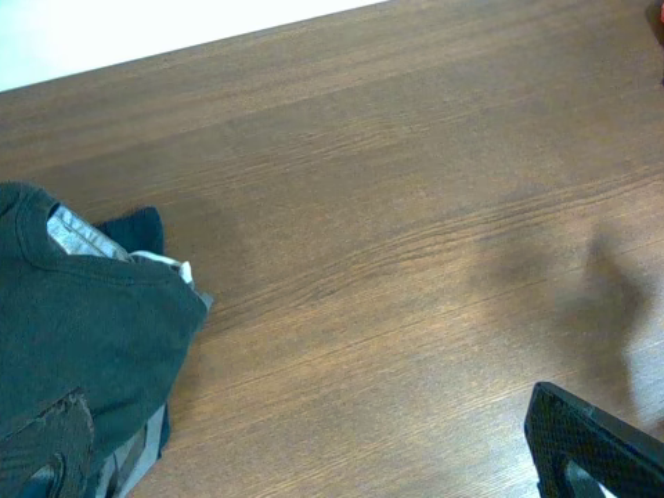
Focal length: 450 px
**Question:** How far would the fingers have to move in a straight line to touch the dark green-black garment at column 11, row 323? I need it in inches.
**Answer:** Estimated at 14 inches.

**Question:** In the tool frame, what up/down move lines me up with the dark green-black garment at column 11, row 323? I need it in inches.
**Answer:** Move 5 inches down.

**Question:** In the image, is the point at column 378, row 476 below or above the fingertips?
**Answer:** The point at column 378, row 476 appears below the fingertips in the image.

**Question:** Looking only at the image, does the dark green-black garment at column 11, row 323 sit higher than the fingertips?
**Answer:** Yes.

